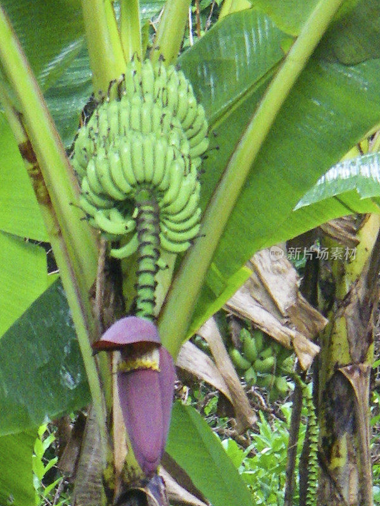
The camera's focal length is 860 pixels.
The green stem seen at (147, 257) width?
approximately 4 centimeters
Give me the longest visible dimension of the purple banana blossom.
approximately 30 centimeters
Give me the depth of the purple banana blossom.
approximately 167 centimeters
